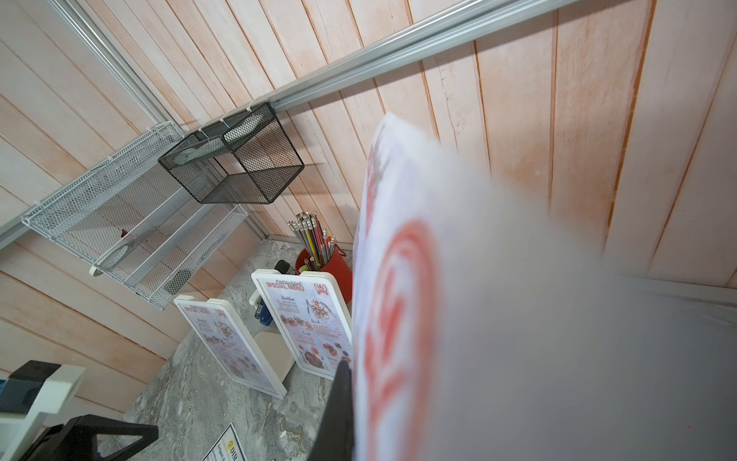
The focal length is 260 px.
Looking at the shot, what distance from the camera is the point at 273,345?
59.0 cm

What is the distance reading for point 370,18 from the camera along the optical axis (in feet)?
1.093

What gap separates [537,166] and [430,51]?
0.679 feet

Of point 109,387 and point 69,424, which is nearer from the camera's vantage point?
point 69,424

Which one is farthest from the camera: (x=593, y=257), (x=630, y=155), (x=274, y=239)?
(x=274, y=239)

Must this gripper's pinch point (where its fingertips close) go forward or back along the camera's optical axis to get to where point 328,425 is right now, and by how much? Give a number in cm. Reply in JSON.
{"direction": "back", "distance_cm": 3.0}

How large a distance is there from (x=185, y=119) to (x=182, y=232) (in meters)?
0.286

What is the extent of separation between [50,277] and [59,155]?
0.860 feet

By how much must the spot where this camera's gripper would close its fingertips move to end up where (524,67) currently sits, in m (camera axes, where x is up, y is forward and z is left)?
(0.219, 0.195, -0.193)

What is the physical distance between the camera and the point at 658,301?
35.0 centimetres

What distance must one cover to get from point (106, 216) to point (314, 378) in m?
0.631

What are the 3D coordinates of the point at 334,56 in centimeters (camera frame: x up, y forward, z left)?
(24.1, 39.0, 2.8)

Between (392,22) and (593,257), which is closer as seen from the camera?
(392,22)

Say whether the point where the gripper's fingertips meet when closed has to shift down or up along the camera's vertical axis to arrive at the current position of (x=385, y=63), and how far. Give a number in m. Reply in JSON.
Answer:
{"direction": "up", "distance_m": 0.242}

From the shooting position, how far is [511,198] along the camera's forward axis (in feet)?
1.251

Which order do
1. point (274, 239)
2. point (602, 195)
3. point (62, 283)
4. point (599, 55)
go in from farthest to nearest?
1. point (274, 239)
2. point (62, 283)
3. point (602, 195)
4. point (599, 55)

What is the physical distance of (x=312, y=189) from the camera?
2.144 ft

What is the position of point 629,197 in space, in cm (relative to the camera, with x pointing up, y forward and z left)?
(3.5, 32.0, -34.4)

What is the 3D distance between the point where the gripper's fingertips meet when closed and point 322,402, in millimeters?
434

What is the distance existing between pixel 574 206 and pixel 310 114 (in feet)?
1.470

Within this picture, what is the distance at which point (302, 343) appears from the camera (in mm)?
452

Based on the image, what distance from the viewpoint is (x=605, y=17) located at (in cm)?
23.7

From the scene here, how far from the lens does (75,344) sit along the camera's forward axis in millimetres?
619

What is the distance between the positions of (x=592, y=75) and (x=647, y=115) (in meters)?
0.066

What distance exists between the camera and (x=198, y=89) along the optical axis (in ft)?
1.944

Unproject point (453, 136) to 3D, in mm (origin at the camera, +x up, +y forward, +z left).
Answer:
(126, 383, -150)

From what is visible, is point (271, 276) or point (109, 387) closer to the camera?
point (271, 276)
